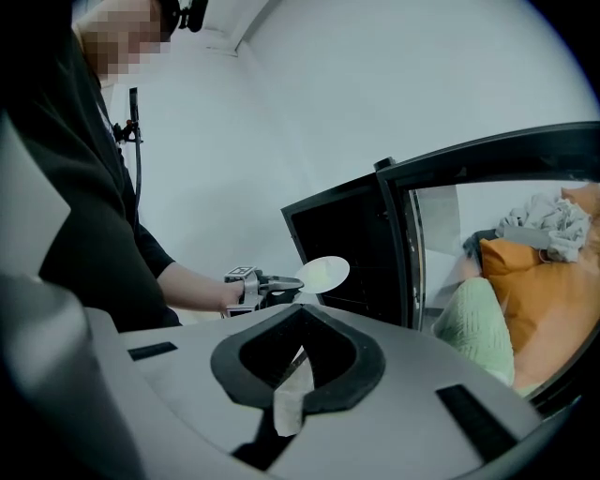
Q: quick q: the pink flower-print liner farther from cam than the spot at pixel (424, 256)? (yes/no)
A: Pink flower-print liner not found.
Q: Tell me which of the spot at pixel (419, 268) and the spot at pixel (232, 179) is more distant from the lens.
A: spot at pixel (232, 179)
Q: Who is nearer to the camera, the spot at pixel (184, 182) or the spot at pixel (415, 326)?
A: spot at pixel (415, 326)
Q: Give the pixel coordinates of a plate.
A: (323, 274)
